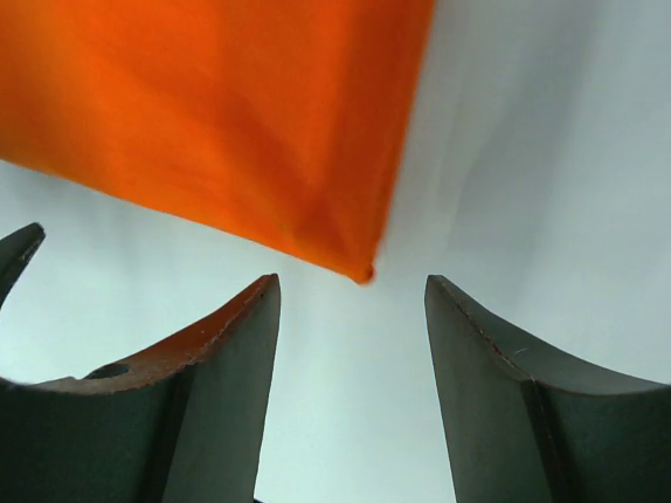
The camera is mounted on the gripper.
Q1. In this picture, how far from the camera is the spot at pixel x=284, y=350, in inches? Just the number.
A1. 8.6

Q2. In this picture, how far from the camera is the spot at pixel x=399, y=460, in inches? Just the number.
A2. 8.8

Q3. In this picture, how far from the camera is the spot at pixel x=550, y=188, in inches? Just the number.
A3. 5.4

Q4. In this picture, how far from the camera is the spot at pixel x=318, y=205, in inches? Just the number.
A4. 6.6

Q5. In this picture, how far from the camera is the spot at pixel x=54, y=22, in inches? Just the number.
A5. 6.6

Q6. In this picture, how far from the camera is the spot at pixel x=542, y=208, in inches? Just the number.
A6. 5.5

